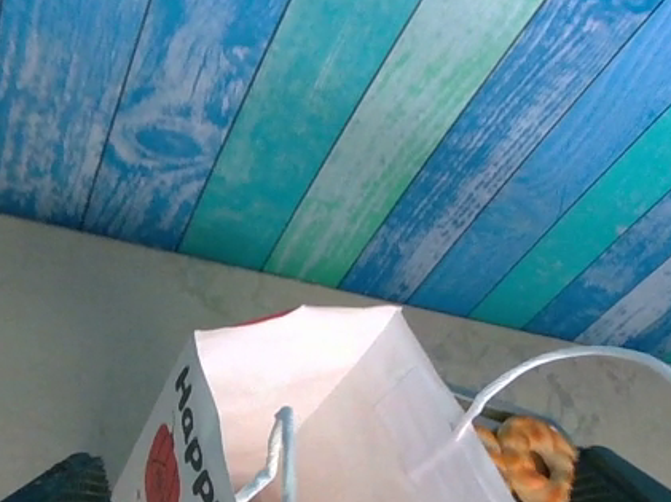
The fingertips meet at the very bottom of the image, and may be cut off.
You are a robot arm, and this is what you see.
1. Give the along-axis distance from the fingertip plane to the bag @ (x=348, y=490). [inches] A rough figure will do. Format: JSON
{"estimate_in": 7}
